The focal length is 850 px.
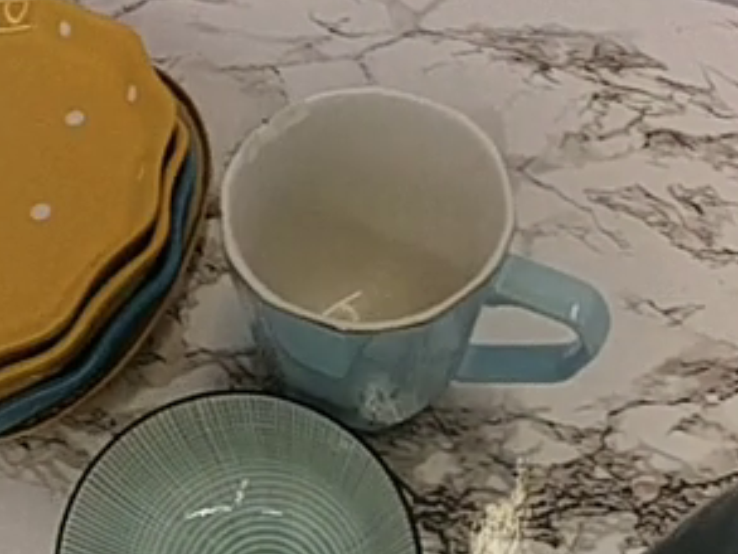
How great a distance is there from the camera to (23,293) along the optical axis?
10.82 inches

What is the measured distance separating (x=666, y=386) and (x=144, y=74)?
0.244 metres

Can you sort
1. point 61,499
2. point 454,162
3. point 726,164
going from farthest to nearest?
point 726,164
point 61,499
point 454,162

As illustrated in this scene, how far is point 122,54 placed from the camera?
1.090 ft

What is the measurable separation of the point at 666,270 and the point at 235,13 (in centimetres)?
25.2

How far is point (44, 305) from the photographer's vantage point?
0.891ft

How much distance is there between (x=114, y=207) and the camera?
29.7 centimetres

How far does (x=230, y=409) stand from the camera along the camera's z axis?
26.7cm

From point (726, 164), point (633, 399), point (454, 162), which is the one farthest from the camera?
point (726, 164)

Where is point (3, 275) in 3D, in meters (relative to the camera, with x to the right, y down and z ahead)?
(-0.127, -0.003, 0.279)

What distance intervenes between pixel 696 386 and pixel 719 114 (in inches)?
6.15

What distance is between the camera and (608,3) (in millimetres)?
440

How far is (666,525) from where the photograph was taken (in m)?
0.301

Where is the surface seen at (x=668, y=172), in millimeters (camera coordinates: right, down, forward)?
(140, -52, 384)

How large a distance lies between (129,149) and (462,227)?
13.7 centimetres

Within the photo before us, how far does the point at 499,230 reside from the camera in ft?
0.769

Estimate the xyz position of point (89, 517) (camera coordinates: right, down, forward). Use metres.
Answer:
(-0.089, 0.072, 0.250)

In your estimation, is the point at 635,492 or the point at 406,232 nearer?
the point at 406,232

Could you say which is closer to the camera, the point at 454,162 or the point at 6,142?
the point at 454,162

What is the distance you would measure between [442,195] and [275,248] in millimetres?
52

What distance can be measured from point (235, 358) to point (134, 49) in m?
0.131

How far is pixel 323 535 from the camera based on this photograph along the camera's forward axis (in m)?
0.280

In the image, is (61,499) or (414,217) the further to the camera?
(61,499)
